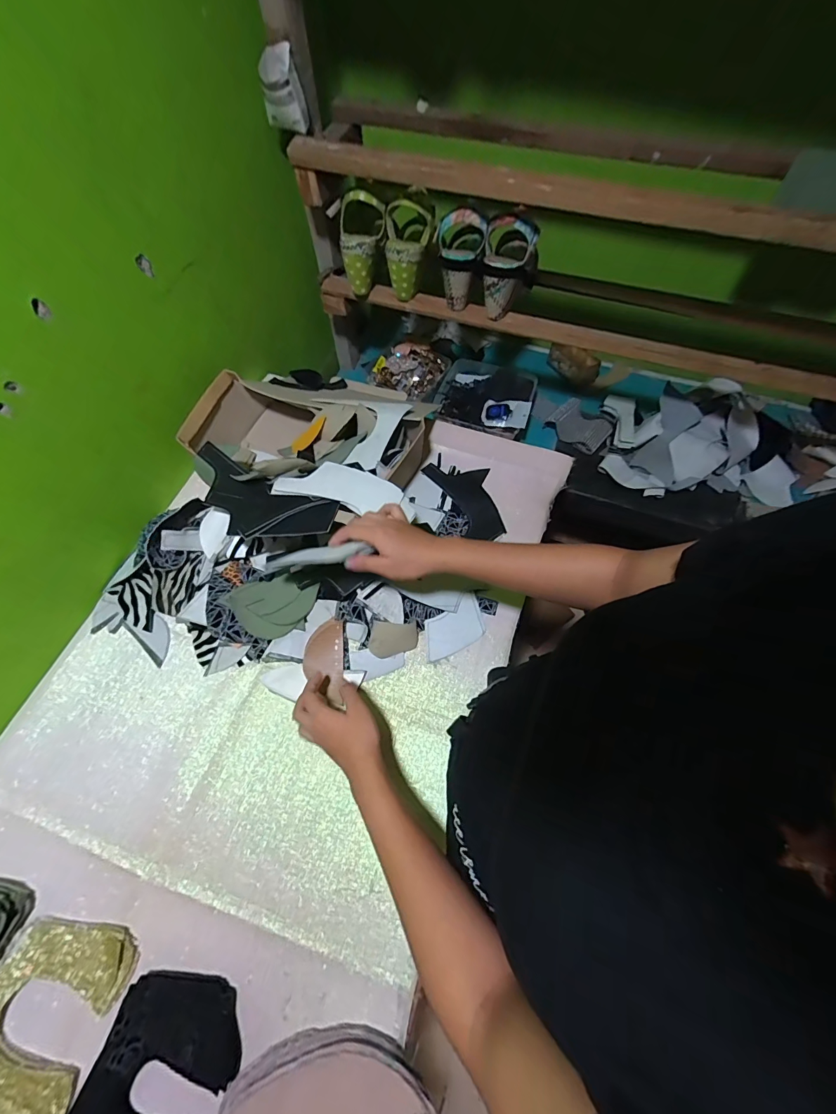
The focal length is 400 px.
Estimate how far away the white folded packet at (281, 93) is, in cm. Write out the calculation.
Edges: (274, 43), (296, 134)
Actual size ≈ 13.5 cm
Size in the image = √((296 - 274)² + (134 - 43)²) = 94 px
Distance = focal length × actual size / size in the image = 400 × 13.5 / 94 = 57.4 cm
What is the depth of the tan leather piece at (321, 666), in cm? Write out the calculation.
Edges: (336, 619), (333, 706)
Actual size ≈ 12.1 cm
Size in the image = √((336 - 333)² + (706 - 619)²) = 87 px
Distance = focal length × actual size / size in the image = 400 × 12.1 / 87 = 55.6 cm
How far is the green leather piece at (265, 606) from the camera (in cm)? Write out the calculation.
Edges: (225, 606), (318, 582)
Actual size ≈ 13.7 cm
Size in the image = √((318 - 225)² + (606 - 582)²) = 96 px
Distance = focal length × actual size / size in the image = 400 × 13.7 / 96 = 57.1 cm
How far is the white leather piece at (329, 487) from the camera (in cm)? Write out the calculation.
Edges: (284, 475), (399, 504)
Actual size ≈ 16.3 cm
Size in the image = √((399 - 284)² + (504 - 475)²) = 119 px
Distance = focal length × actual size / size in the image = 400 × 16.3 / 119 = 54.8 cm
